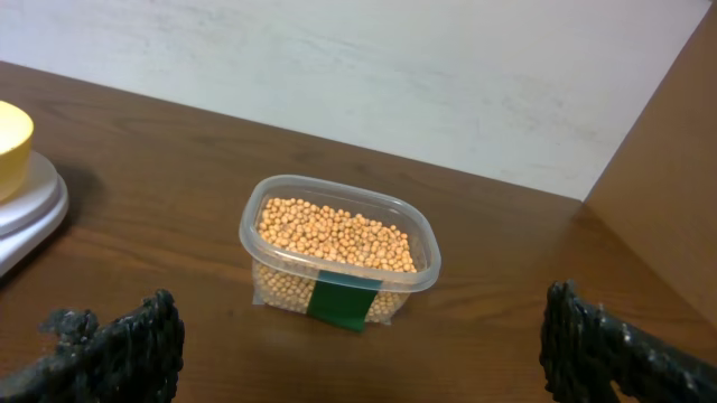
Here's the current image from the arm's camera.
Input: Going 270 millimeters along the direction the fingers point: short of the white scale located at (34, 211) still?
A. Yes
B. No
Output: B
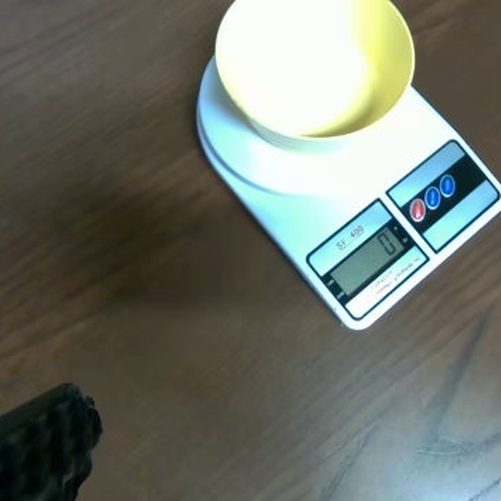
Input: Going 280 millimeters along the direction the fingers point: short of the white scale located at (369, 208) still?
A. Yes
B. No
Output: B
